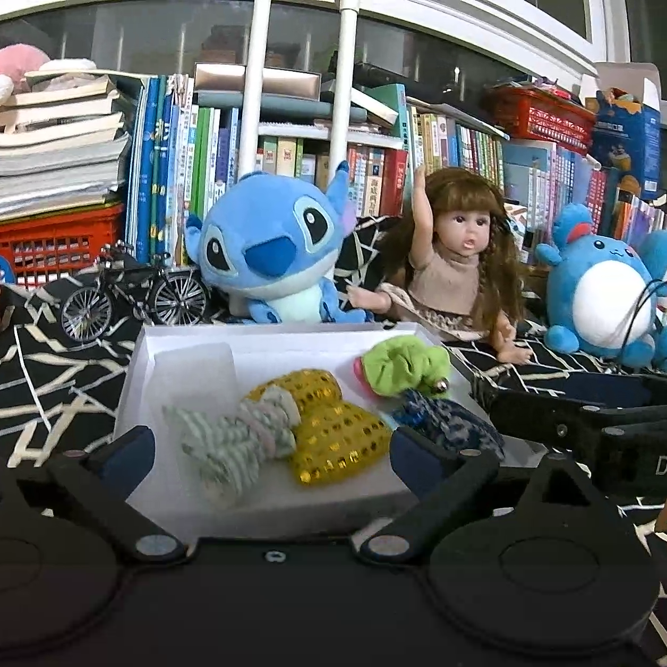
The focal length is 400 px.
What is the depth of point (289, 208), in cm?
35.1
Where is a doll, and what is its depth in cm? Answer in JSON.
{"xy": [458, 255], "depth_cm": 43.7}
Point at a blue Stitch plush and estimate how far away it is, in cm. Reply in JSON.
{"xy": [278, 245], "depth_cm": 34.8}
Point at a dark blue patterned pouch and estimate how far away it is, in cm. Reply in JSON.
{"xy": [447, 420], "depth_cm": 26.1}
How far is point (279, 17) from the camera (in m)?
0.586
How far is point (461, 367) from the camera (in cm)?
35.3
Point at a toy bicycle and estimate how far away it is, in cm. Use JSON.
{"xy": [134, 298], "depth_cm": 44.1}
